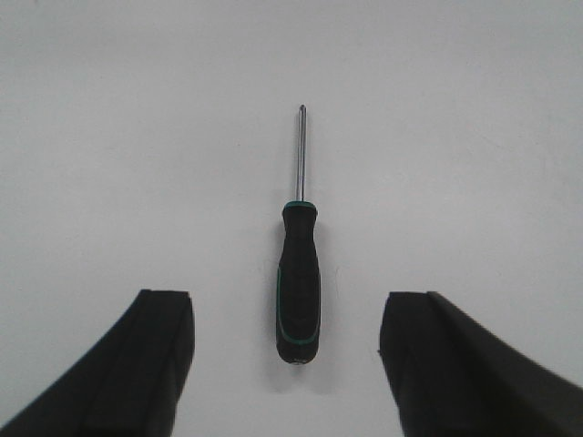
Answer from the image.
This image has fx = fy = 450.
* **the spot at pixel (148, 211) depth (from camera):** 347 mm
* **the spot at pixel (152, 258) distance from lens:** 331 mm
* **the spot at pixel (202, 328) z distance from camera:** 308 mm
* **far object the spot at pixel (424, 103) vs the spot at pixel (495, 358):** the spot at pixel (424, 103)
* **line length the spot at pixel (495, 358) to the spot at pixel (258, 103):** 337 mm
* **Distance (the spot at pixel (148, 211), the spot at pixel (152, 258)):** 38 mm
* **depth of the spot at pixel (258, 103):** 391 mm
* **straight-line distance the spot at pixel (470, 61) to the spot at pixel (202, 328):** 321 mm
